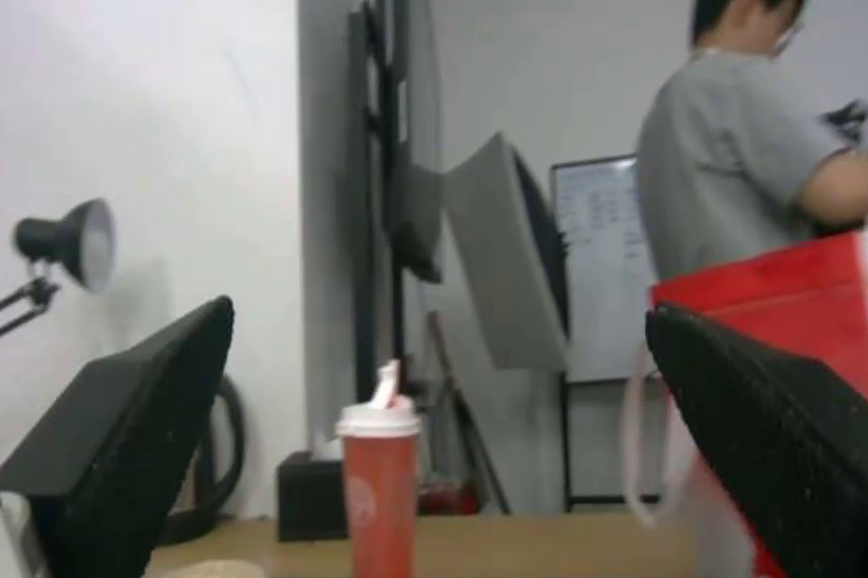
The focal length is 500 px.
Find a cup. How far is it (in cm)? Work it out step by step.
Pixel: (377, 435)
Edge pixels: (347, 518), (415, 518)
Size in the image = 415 - 347 = 68 px
Real size ~ 6.8 cm
Distance = focal length * real size / size in the image = 500 * 6.8 / 68 = 50.0 cm
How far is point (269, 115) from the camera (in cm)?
97.1
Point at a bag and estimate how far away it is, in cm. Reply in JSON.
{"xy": [809, 300], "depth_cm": 33.1}
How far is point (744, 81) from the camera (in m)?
0.999
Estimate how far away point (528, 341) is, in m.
1.948
